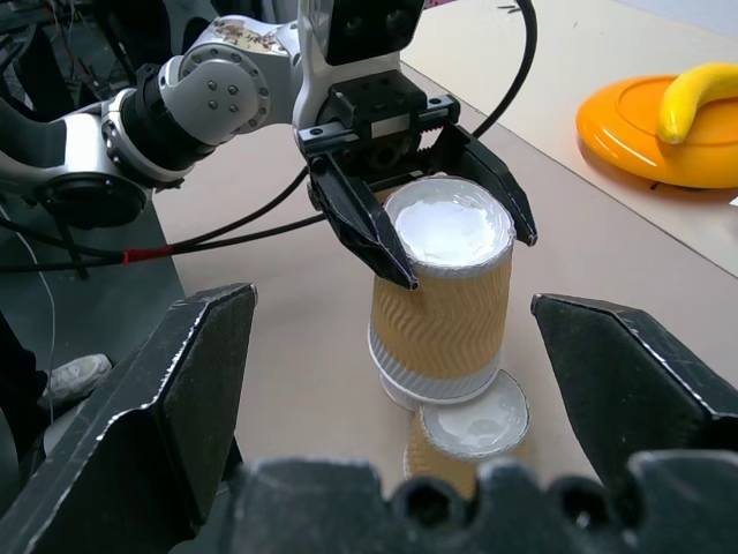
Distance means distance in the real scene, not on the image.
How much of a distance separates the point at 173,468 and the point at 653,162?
46.1 cm

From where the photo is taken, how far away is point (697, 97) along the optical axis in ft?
1.369

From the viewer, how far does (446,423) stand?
0.706 ft

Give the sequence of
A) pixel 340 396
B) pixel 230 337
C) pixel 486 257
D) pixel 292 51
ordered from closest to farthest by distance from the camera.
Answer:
pixel 230 337 → pixel 486 257 → pixel 292 51 → pixel 340 396

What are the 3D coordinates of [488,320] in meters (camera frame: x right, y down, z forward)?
(0.053, 0.018, 0.192)

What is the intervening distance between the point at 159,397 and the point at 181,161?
27.7 cm

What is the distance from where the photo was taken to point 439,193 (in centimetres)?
18.7

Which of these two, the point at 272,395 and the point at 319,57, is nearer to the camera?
the point at 319,57

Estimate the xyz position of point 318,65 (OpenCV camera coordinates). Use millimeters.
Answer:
(-20, -94, 201)

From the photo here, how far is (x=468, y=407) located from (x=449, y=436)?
0.060ft

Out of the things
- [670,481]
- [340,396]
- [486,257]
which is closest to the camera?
[670,481]

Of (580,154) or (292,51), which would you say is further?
(580,154)

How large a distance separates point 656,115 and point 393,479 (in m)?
0.419

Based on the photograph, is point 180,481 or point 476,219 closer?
point 180,481

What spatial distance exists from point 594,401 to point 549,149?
474 mm

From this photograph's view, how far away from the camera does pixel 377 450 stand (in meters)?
0.289

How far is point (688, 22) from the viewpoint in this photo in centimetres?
63.6

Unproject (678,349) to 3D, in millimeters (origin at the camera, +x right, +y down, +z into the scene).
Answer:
(47, 11, 68)

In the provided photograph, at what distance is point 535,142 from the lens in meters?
0.506

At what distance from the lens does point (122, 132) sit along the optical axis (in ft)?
0.949

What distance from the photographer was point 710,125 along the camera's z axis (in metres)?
0.417

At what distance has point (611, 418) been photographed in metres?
0.075

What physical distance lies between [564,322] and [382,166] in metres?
0.139
